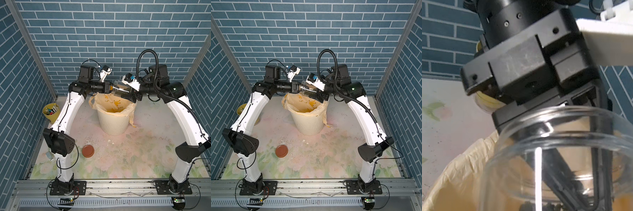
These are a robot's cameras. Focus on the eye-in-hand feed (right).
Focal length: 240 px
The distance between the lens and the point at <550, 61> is 120 mm.
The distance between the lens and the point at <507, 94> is 126 mm.
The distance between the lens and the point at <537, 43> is 117 mm.
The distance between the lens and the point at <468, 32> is 706 mm.
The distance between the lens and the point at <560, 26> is 114 mm.
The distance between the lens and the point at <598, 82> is 127 mm.
